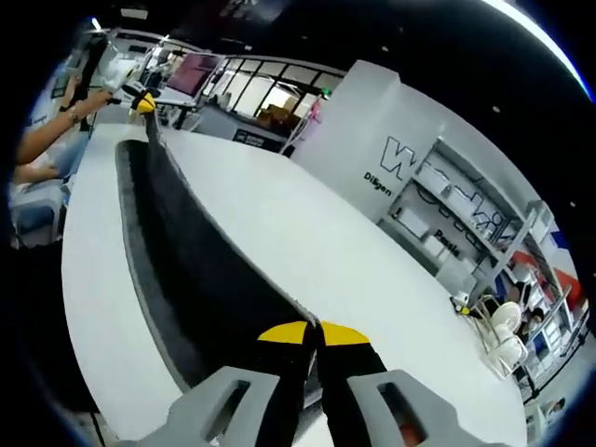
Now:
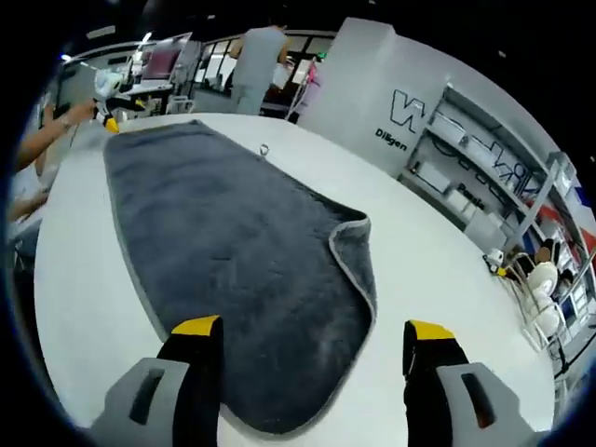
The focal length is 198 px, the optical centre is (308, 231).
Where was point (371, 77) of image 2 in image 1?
[368, 122]
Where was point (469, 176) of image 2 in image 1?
[448, 223]
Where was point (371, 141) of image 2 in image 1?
[358, 183]
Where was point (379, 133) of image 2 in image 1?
[367, 176]
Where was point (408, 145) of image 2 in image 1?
[393, 191]
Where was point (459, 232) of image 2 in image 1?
[430, 277]
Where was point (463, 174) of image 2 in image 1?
[442, 221]
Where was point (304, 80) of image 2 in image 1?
[306, 115]
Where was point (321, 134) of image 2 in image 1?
[313, 170]
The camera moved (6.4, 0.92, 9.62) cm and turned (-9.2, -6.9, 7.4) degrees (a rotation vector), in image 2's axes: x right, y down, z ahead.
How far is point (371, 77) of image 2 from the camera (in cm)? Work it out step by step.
In image 1: (368, 122)
Lens distortion: too large to triangulate
Depth ≈ 194.6 cm
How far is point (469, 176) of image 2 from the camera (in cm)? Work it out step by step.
In image 1: (448, 223)
Lens distortion: too large to triangulate
Depth ≈ 178.0 cm
